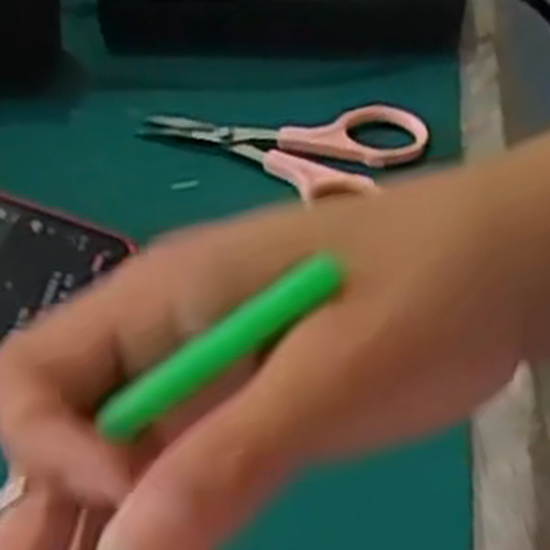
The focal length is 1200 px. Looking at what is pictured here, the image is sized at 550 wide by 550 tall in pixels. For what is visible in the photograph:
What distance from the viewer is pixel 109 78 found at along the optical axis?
52.0cm

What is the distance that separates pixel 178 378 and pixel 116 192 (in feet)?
0.766

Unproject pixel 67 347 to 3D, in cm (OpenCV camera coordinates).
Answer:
(-4.5, 1.6, 25.5)

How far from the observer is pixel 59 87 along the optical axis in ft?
1.691

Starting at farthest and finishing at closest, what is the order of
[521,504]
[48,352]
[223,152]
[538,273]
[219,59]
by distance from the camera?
1. [219,59]
2. [223,152]
3. [521,504]
4. [538,273]
5. [48,352]

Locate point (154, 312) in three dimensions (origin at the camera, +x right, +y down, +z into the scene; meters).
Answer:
(-0.026, 0.008, 0.257)

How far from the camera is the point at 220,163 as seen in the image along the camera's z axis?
0.474m

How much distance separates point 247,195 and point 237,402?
0.234 metres

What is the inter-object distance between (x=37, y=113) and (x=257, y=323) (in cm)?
28.6

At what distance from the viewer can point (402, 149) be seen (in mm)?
474

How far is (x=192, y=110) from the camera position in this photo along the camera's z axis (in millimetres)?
498

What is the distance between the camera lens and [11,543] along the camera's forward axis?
0.832 ft

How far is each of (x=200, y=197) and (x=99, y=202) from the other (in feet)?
0.132

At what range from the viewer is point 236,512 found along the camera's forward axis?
23.5 cm

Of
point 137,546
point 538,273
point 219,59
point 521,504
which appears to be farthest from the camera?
point 219,59

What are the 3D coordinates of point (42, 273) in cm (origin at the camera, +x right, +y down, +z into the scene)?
(-8.0, -0.1, 40.9)

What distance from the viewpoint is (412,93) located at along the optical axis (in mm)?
505

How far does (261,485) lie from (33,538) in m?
0.053

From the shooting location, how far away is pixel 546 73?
0.580 meters

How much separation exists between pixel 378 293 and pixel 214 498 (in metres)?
0.053

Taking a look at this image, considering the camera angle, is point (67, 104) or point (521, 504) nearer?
point (521, 504)

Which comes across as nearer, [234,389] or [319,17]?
[234,389]

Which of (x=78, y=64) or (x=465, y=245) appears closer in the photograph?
(x=465, y=245)
